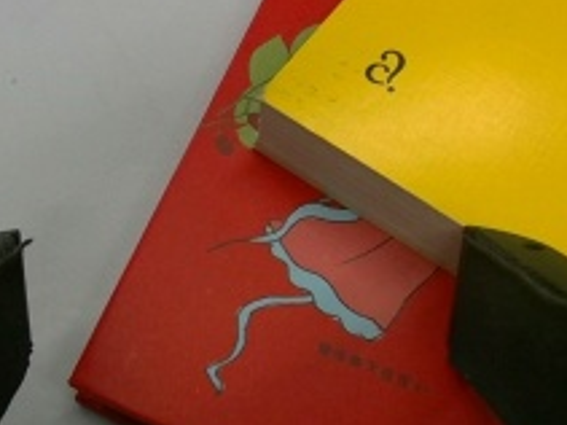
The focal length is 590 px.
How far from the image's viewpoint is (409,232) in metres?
0.112

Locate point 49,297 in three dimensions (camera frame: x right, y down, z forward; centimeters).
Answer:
(-5.0, 1.8, 11.9)

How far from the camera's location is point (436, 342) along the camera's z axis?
11.1 centimetres

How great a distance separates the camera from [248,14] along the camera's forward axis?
0.158m

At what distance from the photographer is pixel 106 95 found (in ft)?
0.469

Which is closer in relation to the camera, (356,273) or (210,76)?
(356,273)

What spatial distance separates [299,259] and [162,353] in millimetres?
32

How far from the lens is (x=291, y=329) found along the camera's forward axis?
0.110 m

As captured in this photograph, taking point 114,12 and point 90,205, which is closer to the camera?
point 90,205

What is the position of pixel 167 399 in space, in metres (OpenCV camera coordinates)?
(-0.021, 0.034, 0.103)

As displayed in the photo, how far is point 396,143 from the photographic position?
0.317ft

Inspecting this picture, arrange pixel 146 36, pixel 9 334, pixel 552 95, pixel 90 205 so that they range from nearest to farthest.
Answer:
pixel 9 334, pixel 552 95, pixel 90 205, pixel 146 36

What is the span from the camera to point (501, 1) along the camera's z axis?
110 mm

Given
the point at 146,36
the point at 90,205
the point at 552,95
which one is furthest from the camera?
the point at 146,36

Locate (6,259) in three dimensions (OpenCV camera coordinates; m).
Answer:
(-0.041, 0.007, 0.082)

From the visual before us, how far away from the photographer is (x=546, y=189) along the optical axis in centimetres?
9.7

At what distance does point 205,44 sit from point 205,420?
9.6cm

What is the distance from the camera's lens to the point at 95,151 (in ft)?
0.444

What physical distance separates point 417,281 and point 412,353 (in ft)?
0.046

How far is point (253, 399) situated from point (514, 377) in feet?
0.143

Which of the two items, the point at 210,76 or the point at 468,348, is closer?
the point at 468,348

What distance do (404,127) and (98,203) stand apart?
7.0 centimetres

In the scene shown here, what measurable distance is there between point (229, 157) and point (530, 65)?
5.8cm
